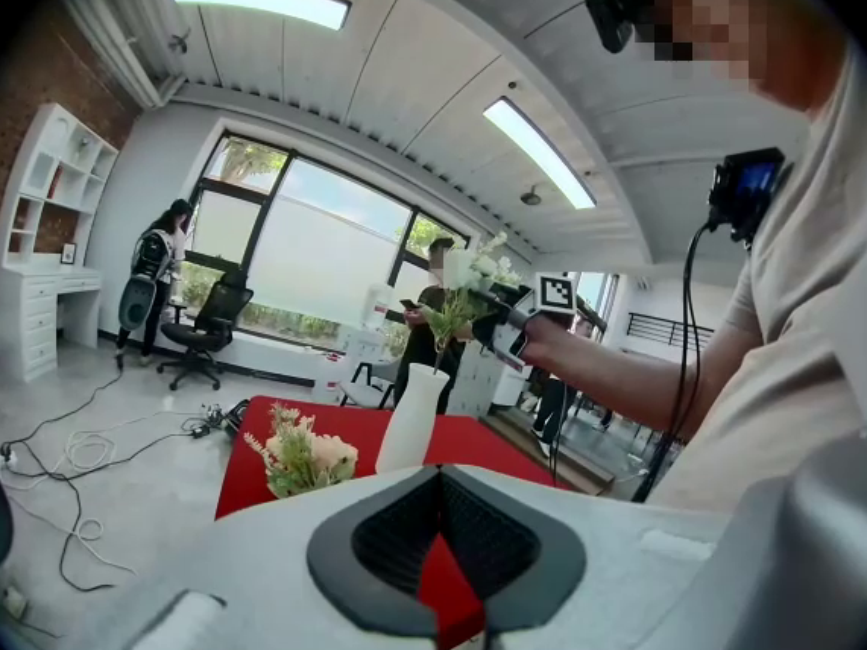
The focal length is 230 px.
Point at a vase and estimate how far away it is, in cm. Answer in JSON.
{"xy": [412, 416], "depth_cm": 42.0}
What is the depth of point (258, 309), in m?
2.299
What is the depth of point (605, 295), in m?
4.768
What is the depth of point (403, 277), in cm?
307.9
